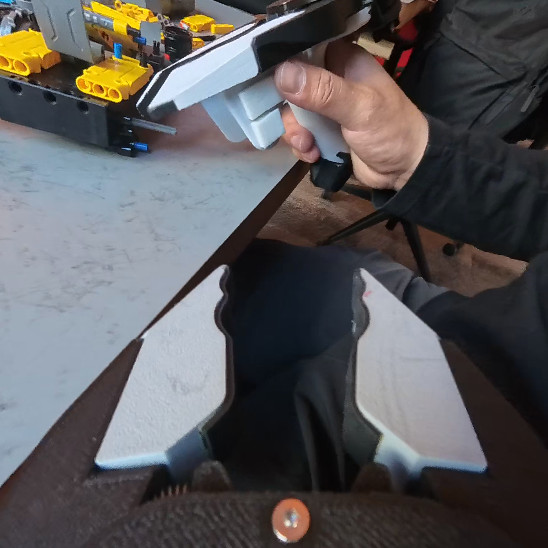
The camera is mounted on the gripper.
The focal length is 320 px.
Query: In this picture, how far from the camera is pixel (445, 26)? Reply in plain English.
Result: Pixel (445, 26) sits about 33.1 inches away.
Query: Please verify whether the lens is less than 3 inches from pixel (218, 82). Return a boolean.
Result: False
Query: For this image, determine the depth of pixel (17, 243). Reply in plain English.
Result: I'd say 6.3 inches.
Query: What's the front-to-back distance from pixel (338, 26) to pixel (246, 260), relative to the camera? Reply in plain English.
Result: Something like 3.3 inches.
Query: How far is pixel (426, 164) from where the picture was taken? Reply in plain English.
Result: Roughly 9.5 inches from the viewpoint.
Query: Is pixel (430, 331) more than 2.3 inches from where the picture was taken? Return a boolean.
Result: True
